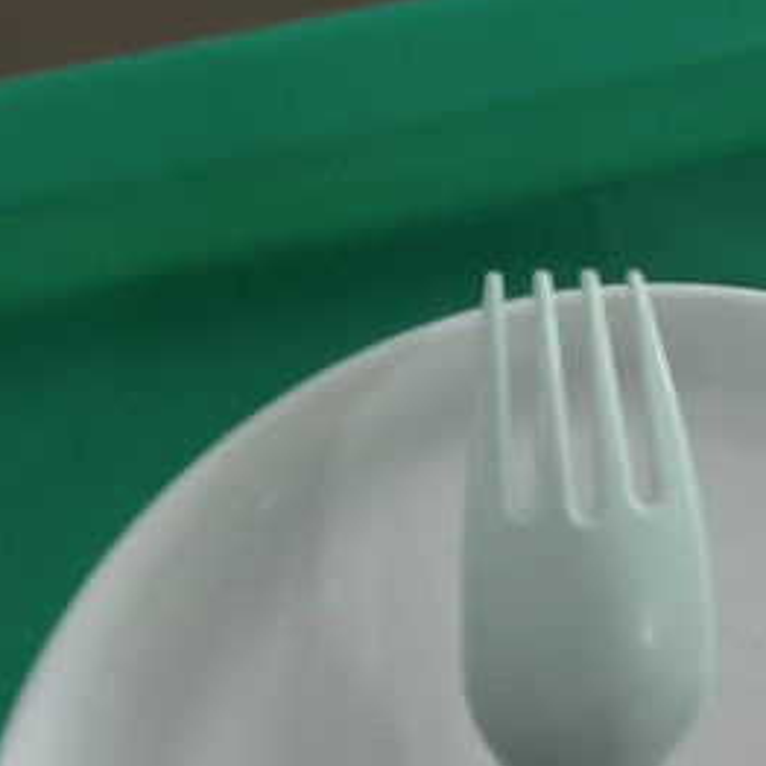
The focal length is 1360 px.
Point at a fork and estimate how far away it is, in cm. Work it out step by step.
Location: (589, 618)
Opposite edges: (463, 634), (711, 634)
Span in the image = 711 − 463 = 248 px
Physical span ≈ 2.6 cm
Depth = focal length × physical span / span in the image = 1360 × 2.6 / 248 = 14.3 cm
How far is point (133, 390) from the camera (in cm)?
19.0
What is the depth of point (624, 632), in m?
0.140
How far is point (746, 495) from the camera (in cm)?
18.9
